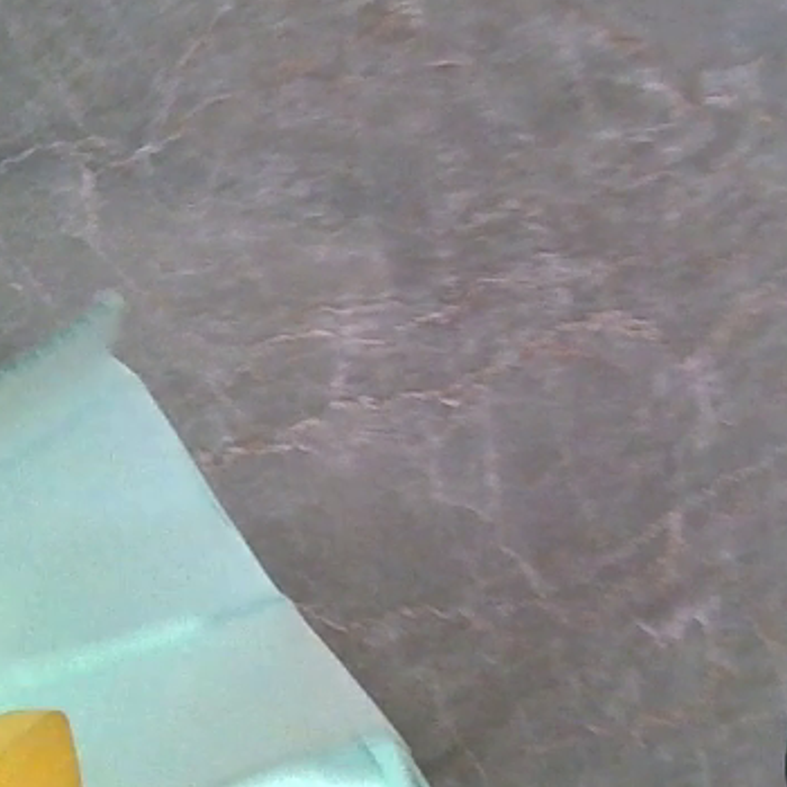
- Quick check: fingertips to the paper box at (48, 583), along the approach axis, how far? Reply in plain English.
- Moving straight along its axis, the tool tip reaches the level of the paper box at (48, 583) after 0.041 m.
- Gripper needs to go left or right to reach the paper box at (48, 583)? Reply in plain English.
- Measured against the claw, the paper box at (48, 583) lies left.
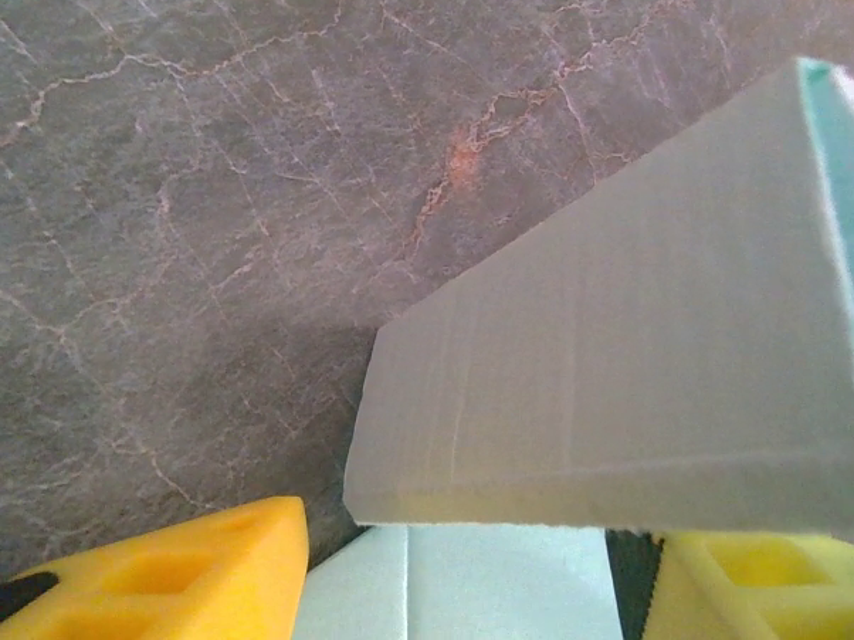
- Gripper needs to go left or right to reach the box at (610, 371)? Reply in plain English.
- Measured against the claw, the box at (610, 371) lies right.
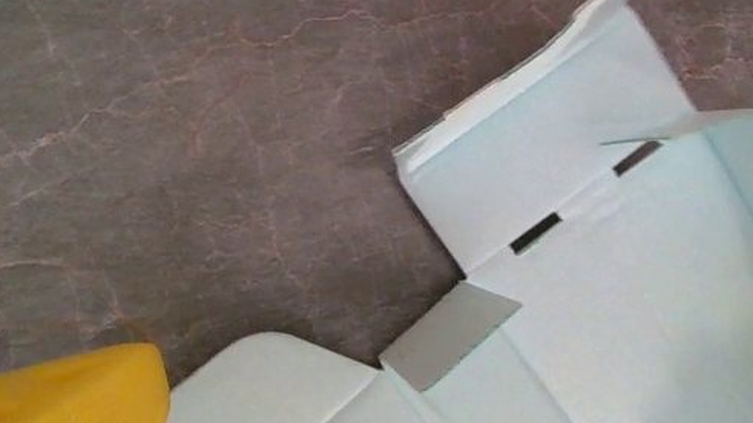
- Gripper needs to go left or right to reach the paper box at (644, 287)? Reply in plain English.
- Measured against the claw, the paper box at (644, 287) lies right.
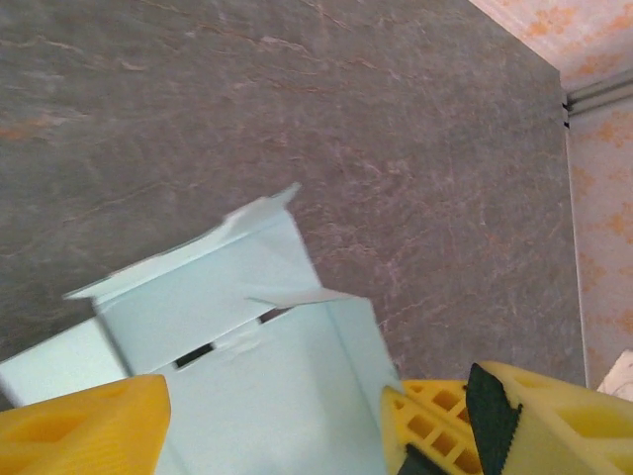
- Gripper needs to go left or right to reach the paper box at (257, 346)? Reply in plain English.
- Measured against the claw, the paper box at (257, 346) lies left.
